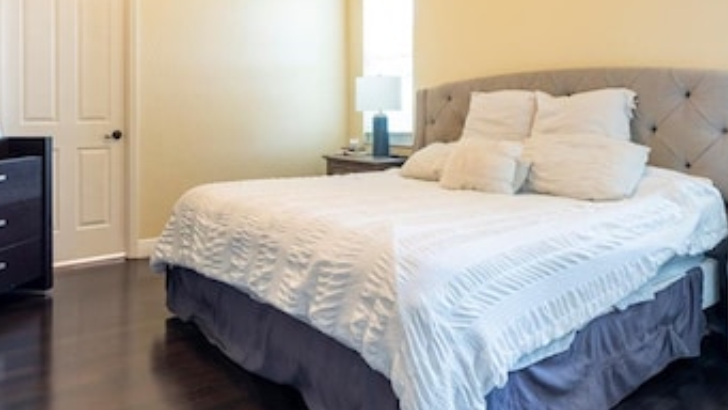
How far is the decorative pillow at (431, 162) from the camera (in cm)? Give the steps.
Edge pixels: (401, 175), (456, 144)
True size ≈ 35.5 cm
Size in pixels = √((456 - 401)² + (175 - 144)²) = 63 px
Focal length ≈ 580 px
Depth = focal length × true size / size in pixels = 580 × 35.5 / 63 = 326.8 cm
